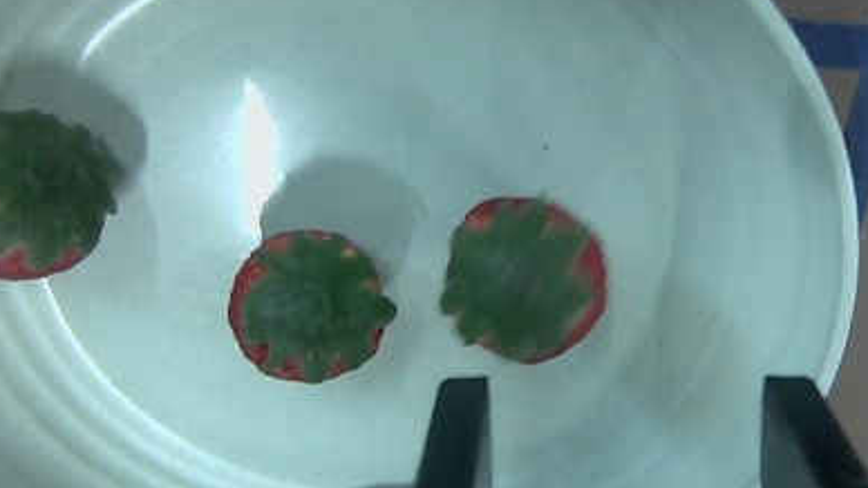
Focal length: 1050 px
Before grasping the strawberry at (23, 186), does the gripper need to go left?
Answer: Yes
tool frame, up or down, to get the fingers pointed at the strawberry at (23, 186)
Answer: Up
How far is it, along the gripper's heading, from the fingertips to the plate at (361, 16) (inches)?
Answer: About 1.8in
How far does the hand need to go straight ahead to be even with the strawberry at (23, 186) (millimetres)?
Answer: About 28mm
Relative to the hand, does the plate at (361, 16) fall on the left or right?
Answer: Left
